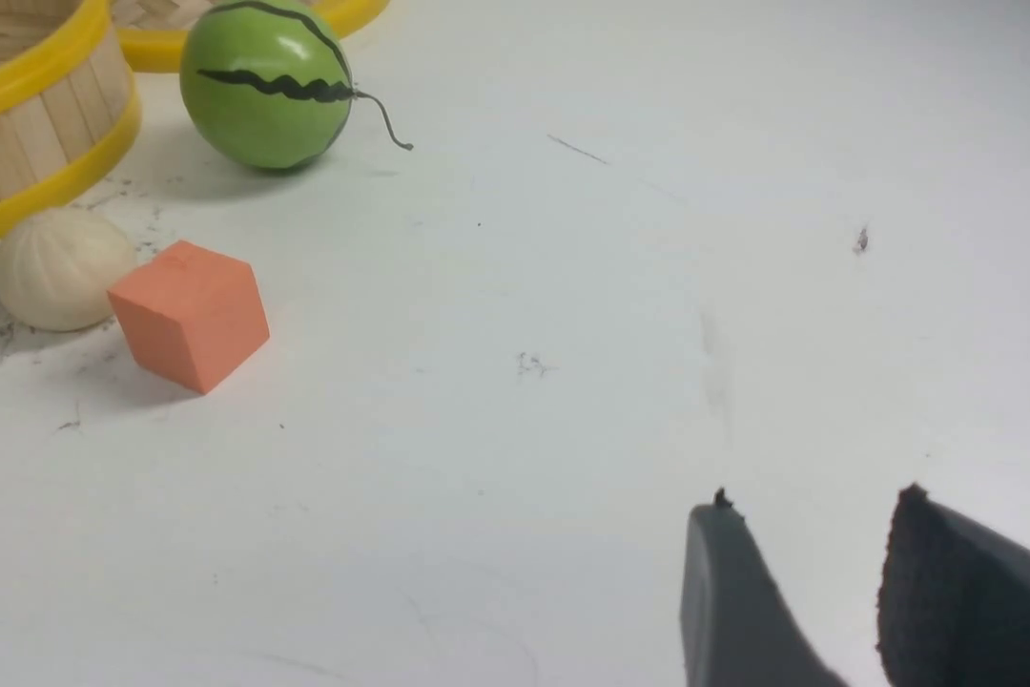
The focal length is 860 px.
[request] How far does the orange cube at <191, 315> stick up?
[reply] 35 millimetres.
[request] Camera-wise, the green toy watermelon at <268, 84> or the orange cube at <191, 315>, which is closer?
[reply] The orange cube.
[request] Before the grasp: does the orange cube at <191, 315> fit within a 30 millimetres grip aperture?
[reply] No.
